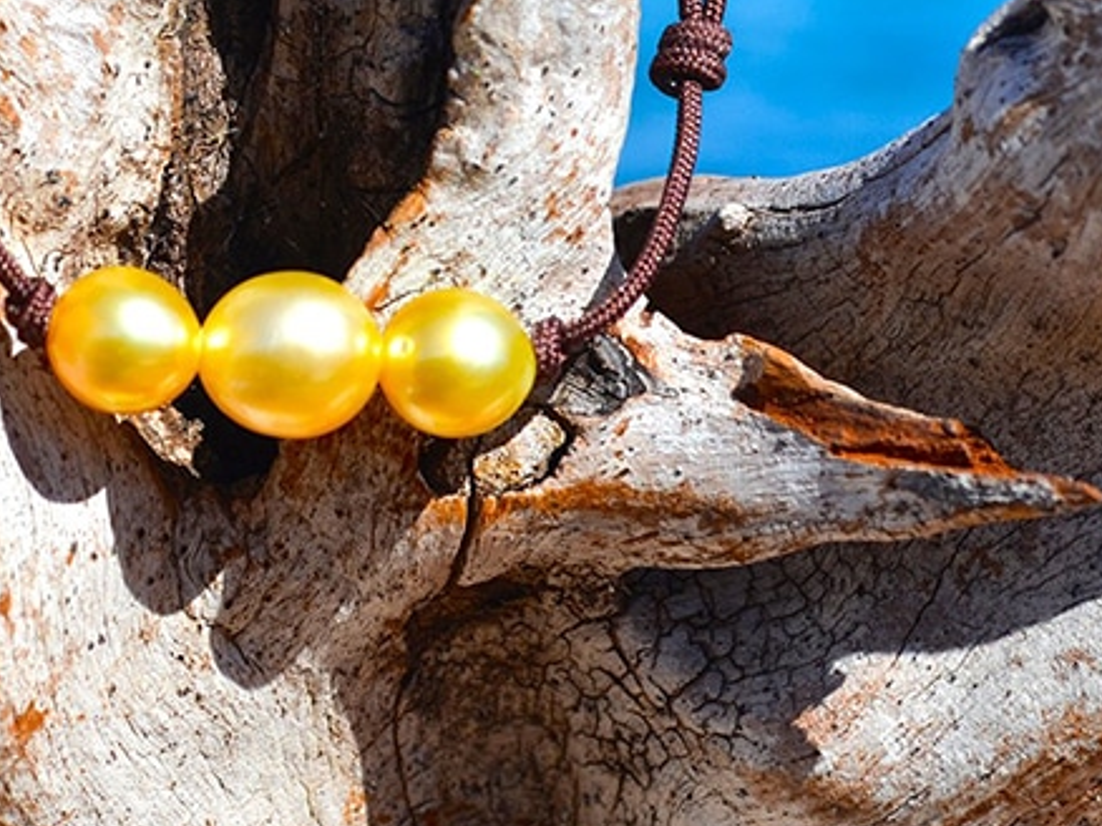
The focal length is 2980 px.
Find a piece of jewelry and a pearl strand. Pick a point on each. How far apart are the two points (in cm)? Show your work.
Piece of jewelry: pixel (275, 316), depth ~ 20.2 cm
Pearl strand: pixel (293, 351), depth ~ 20.0 cm
Gap across the image ~ 0.3 cm
Depth gap = 20.2 - 20.0 = 0.2 cm
Total distance = sqrt(gap across the image**2 + depth gap**2) = sqrt(0.3**2 + 0.2**2) = 0.4 cm
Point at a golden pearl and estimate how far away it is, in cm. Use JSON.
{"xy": [290, 353], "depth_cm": 20.0}
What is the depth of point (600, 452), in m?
0.211
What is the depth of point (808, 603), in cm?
22.4
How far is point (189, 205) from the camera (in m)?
0.226
